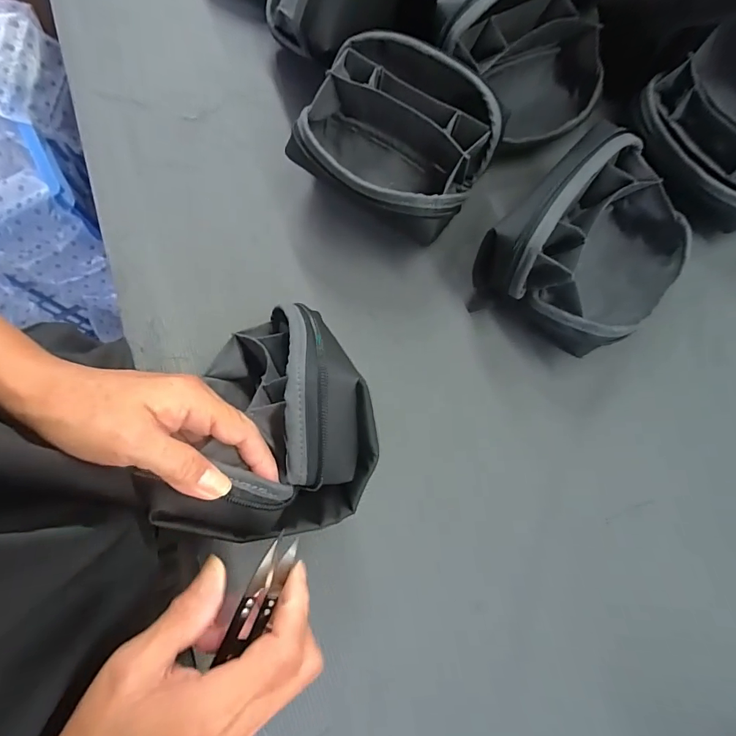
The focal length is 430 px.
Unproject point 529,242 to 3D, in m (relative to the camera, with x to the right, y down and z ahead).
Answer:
(0.123, -0.095, 0.323)

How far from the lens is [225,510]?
0.231 metres

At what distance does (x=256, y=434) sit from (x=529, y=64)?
479mm

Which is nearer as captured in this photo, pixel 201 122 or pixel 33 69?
pixel 201 122

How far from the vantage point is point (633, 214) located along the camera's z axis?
407mm

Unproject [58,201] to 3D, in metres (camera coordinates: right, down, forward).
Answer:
(-0.621, -0.334, 0.853)

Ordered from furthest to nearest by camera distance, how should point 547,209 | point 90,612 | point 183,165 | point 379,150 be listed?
point 183,165
point 379,150
point 547,209
point 90,612

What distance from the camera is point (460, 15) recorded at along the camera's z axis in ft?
1.223

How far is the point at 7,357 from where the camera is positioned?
0.663 ft

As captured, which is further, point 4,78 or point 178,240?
point 4,78

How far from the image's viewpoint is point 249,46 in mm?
530

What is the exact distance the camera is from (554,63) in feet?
1.515

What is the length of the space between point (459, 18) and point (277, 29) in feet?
0.720

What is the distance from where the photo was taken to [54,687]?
0.612ft

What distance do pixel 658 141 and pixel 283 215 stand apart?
1.231ft

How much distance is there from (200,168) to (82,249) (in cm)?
60.1

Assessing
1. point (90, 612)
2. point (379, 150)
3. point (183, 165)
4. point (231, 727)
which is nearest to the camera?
point (231, 727)

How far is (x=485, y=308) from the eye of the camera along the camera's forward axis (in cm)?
41.5

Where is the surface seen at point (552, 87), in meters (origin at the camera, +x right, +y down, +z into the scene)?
(0.203, -0.310, 0.469)

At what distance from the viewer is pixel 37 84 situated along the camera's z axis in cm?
88.5

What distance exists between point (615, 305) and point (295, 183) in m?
0.336

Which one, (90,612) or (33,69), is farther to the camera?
(33,69)

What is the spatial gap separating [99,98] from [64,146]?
2.087 feet
